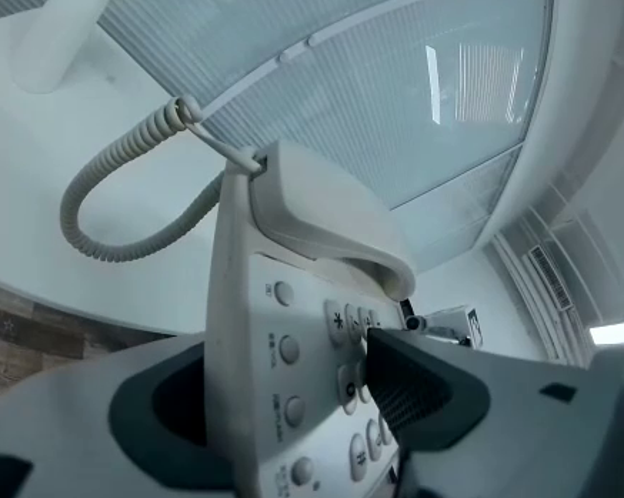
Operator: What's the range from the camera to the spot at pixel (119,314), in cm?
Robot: 20 cm
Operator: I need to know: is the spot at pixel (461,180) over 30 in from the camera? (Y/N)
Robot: Y
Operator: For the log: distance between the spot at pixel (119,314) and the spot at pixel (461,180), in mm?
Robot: 1675 mm
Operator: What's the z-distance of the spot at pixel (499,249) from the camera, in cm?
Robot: 276 cm
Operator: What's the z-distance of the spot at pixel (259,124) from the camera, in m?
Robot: 0.63 m
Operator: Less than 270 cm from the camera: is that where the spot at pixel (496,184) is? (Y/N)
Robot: Y
